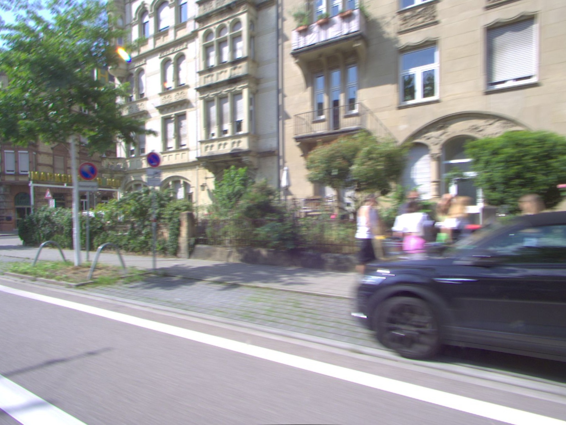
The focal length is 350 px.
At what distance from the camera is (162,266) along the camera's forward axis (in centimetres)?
1043

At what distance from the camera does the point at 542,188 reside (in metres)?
8.03

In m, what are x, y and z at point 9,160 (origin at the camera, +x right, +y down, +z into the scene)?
(-26.75, -4.90, 35.36)

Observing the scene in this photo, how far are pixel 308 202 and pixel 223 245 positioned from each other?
395cm

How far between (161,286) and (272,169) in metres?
10.4

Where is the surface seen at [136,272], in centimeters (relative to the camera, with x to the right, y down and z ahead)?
(-383, 153, 926)

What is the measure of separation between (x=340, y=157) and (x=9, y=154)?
38695 millimetres

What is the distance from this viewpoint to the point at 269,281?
782 cm

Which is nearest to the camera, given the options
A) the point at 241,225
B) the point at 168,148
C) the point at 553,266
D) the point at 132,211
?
the point at 553,266

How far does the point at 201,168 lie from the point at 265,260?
1134 centimetres

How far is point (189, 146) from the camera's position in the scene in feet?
68.3

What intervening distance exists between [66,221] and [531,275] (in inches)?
716

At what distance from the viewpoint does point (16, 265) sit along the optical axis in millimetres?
11731

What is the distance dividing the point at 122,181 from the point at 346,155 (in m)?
19.9

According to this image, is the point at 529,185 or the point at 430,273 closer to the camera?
the point at 430,273

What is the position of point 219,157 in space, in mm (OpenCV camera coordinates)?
(-3254, -2727, 18049)

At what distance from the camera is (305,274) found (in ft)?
28.3

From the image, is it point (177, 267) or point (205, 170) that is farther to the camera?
point (205, 170)

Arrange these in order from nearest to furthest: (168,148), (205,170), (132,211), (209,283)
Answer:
(209,283) → (132,211) → (205,170) → (168,148)

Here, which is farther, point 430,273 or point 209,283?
point 209,283

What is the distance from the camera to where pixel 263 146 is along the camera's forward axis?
1759 cm

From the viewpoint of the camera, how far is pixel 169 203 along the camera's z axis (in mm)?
13169

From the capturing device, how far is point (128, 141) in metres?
9.96
